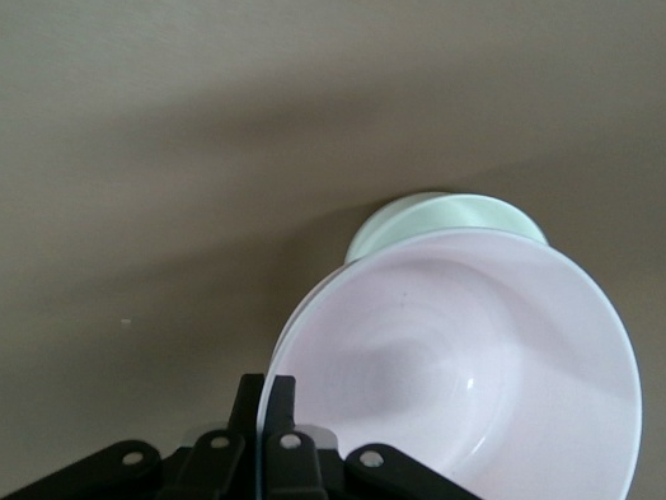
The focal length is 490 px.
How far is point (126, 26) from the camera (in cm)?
24.0
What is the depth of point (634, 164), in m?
0.300
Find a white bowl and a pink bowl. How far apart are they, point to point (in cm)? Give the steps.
White bowl: pixel (446, 353), depth: about 19.0 cm
Pink bowl: pixel (464, 370), depth: about 19.0 cm
Gap in the image plane: about 1.0 cm
Depth gap = 19.0 - 19.0 = 0.0 cm
Straight-line distance = sqrt(gap in the image plane^2 + depth gap^2) = sqrt(1.0^2 + 0.0^2) = 1.0 cm
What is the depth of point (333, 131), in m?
0.270
